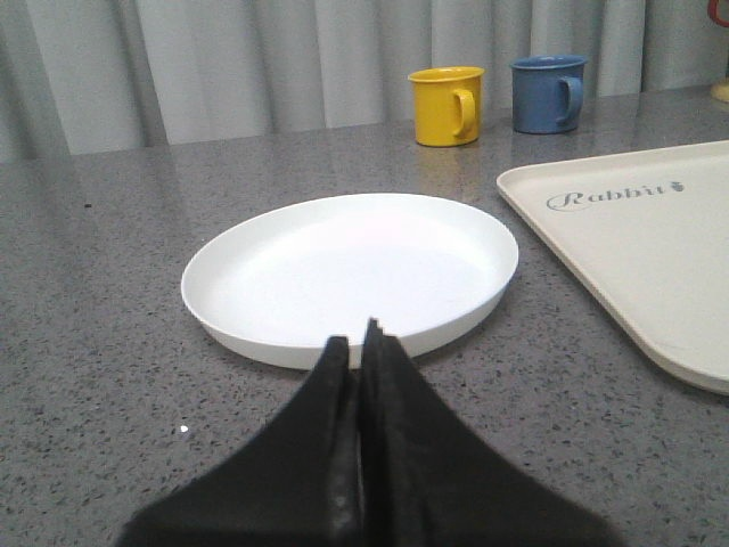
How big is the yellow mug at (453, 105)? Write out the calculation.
Real size ≈ 6.7 cm
Edge pixels: (415, 108), (479, 104)
Size in the image = √((479 − 415)² + (108 − 104)²) = 64 px
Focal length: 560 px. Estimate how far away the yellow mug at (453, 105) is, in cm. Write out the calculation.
Depth = focal length × real size ÷ size in the image = 560 × 6.7 ÷ 64 = 58.6 cm
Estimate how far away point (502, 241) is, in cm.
31.6
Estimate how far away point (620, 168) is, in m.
0.439
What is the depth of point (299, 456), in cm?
7.2
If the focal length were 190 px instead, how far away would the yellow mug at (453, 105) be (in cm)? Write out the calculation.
Depth = focal length × real size ÷ size in the image = 190 × 6.7 ÷ 64 = 19.9 cm
